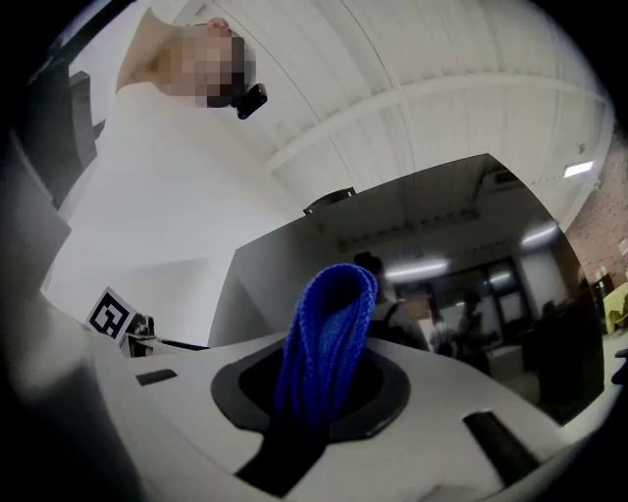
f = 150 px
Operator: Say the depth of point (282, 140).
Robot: 52.2 inches
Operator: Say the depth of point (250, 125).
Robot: 46.3 inches
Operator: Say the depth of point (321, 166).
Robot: 61.1 inches
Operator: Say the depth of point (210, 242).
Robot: 31.6 inches
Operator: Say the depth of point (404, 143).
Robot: 47.4 inches
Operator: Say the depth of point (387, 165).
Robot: 56.6 inches
